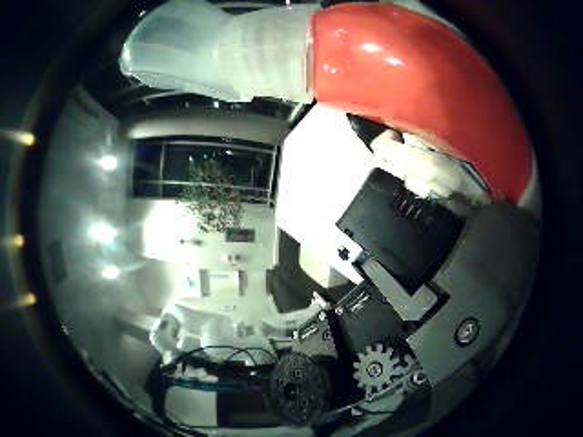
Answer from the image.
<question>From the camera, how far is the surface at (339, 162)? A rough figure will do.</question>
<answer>0.56 m</answer>
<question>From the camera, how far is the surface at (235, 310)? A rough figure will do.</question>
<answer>3.24 m</answer>
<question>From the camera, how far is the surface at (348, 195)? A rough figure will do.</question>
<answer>0.50 m</answer>
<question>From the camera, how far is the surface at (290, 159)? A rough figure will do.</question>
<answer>1.21 m</answer>
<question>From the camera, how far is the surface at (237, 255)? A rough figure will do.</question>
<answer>3.40 m</answer>
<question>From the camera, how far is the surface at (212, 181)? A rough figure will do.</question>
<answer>2.14 m</answer>
